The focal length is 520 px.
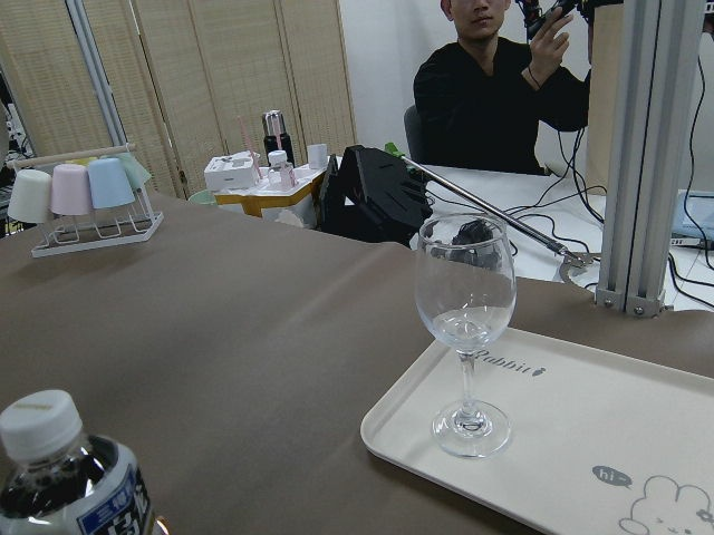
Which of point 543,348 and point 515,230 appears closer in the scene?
point 543,348

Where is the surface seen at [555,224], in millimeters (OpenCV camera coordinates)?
(410, -86, 1076)

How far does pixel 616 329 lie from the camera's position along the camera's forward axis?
560 millimetres

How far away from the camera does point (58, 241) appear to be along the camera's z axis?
1.04 meters

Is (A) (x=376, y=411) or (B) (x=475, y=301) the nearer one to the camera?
(B) (x=475, y=301)

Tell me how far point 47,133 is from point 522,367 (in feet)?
5.45

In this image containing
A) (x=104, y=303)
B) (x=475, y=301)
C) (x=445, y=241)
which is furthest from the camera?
(x=104, y=303)

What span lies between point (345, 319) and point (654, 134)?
393 millimetres

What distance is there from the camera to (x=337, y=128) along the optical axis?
261.3 centimetres

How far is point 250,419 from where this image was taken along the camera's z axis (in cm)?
51.5

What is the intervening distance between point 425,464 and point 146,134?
5.341 feet

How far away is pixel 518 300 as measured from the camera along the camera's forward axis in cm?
63.9

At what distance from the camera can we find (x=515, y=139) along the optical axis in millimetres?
1572

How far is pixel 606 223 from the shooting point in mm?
556

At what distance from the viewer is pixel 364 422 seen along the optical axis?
1.554 feet

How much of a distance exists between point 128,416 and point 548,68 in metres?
1.22

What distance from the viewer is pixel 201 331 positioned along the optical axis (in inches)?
26.64

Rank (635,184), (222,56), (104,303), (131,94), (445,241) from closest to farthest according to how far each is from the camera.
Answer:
(445,241) < (635,184) < (104,303) < (131,94) < (222,56)

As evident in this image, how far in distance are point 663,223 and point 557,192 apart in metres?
0.74

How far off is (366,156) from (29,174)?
0.62 metres

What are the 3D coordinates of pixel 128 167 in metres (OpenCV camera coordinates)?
(-0.449, -0.192, 1.008)

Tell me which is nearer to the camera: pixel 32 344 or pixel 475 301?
pixel 475 301

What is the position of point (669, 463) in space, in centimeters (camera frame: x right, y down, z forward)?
(24.5, 15.6, 40.5)
